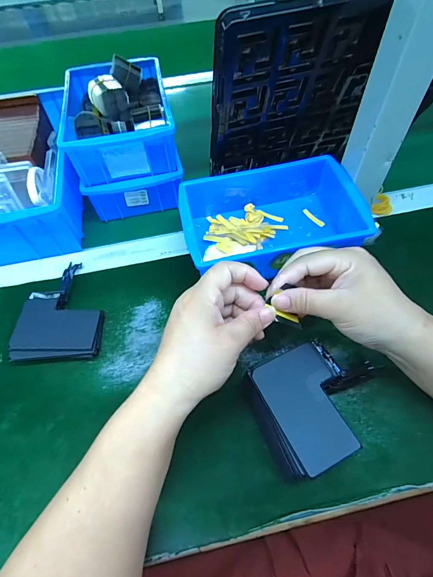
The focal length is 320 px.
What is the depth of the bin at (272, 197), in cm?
39.4
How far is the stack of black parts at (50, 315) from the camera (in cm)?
36.3
